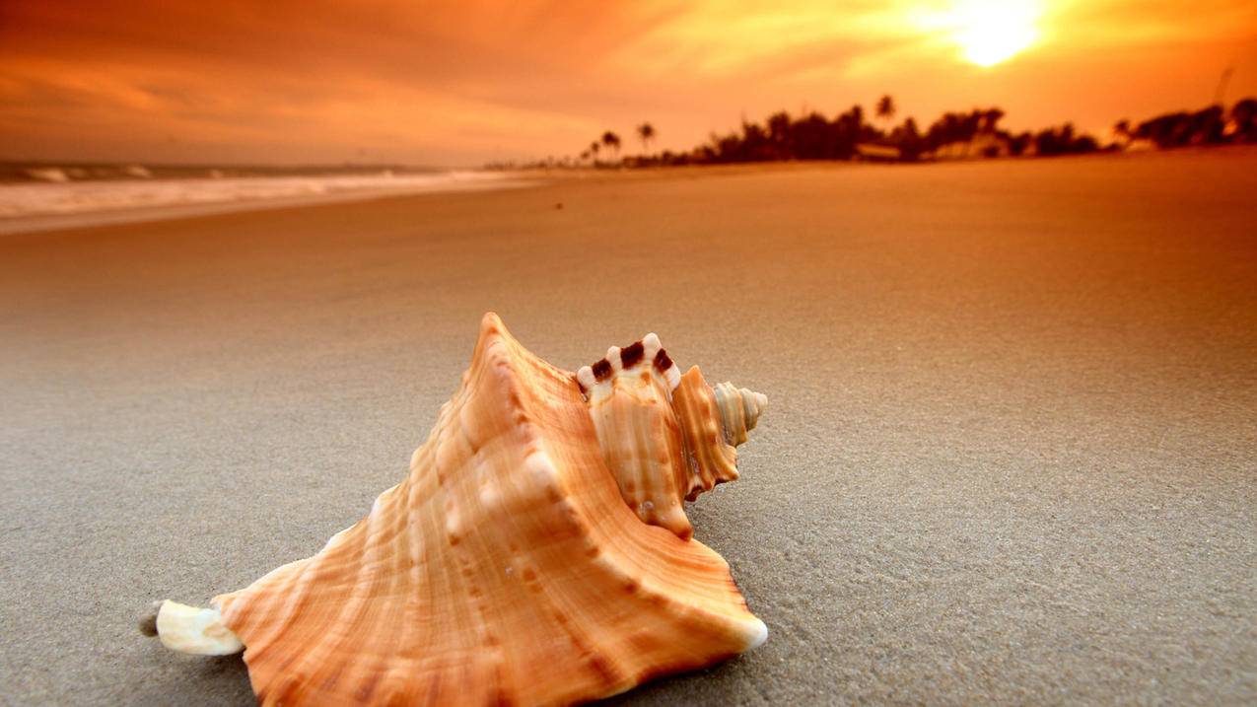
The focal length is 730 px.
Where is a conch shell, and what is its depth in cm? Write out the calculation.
Pixel: (663, 429)
Edge pixels: (611, 349), (707, 489)
Size in pixels = sqrt((707 - 611)**2 + (489 - 349)**2) = 170 px
Real size ~ 4.3 cm
Distance = focal length * real size / size in pixels = 730 * 4.3 / 170 = 18.5 cm
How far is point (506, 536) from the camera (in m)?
0.15
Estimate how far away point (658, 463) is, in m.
0.17
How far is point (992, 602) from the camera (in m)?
0.17
